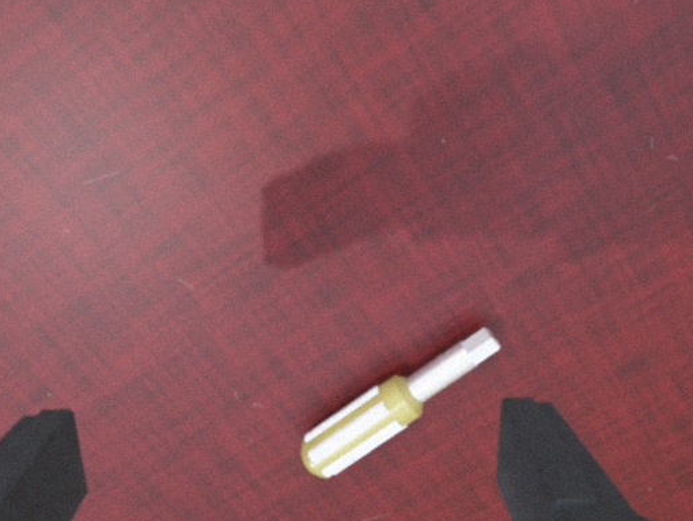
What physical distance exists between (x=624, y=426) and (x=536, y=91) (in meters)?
0.133

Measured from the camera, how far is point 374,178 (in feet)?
0.629

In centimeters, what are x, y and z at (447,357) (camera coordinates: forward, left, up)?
(20.3, -3.5, -3.3)

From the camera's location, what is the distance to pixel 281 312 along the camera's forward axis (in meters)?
0.207

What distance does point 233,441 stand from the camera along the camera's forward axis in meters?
0.225

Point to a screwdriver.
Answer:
(389, 408)

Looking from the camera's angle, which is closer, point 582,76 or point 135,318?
point 582,76

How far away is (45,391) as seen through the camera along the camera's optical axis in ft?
0.705

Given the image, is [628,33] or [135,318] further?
[135,318]

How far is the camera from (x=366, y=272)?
0.203 metres

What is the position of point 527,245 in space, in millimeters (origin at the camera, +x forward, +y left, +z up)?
(201, -62, 5)

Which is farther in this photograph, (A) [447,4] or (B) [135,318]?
(B) [135,318]

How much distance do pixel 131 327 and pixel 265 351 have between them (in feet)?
0.156

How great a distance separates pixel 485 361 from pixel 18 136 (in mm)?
174

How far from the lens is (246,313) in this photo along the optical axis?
0.678 feet

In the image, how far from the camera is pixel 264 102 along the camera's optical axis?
182 mm

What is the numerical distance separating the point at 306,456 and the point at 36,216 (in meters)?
0.122

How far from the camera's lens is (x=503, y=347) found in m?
0.214
